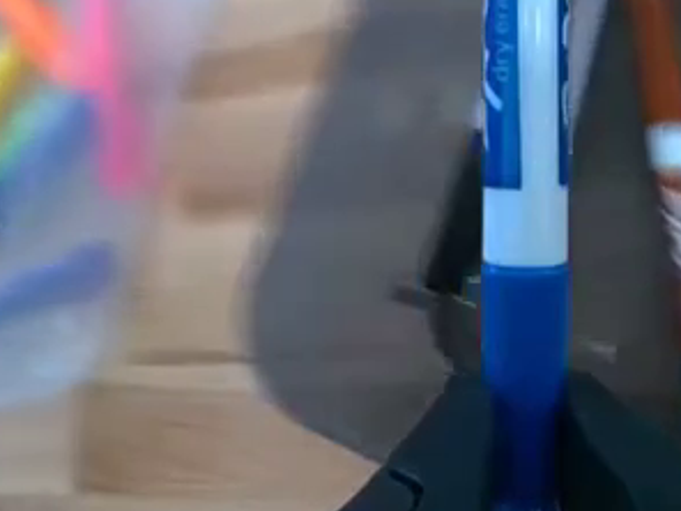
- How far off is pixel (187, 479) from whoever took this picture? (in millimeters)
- 258 mm
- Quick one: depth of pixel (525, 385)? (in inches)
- 3.6 in
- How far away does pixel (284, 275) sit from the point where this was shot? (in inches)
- 9.9 in
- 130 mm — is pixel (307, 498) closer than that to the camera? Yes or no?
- No
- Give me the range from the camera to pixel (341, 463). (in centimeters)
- 23.4 cm
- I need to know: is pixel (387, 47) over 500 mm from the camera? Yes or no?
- No
